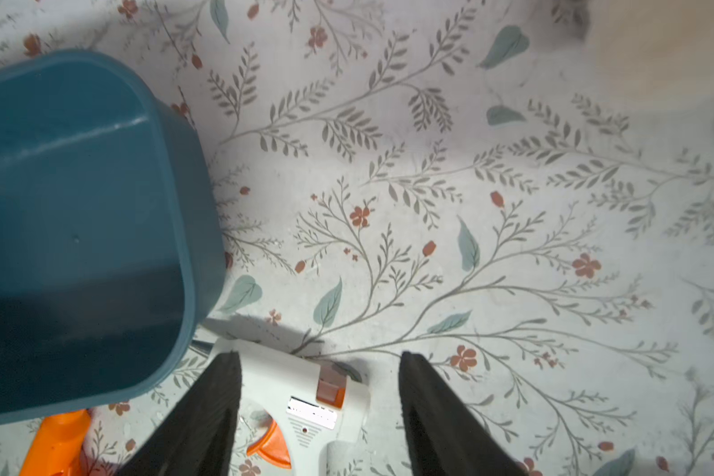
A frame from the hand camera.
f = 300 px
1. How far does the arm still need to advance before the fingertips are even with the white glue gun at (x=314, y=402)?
2.0 in
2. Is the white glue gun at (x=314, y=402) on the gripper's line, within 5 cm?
nope
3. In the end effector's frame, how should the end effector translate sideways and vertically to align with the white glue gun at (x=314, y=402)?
left: 0.1 in, then down: 3.7 in
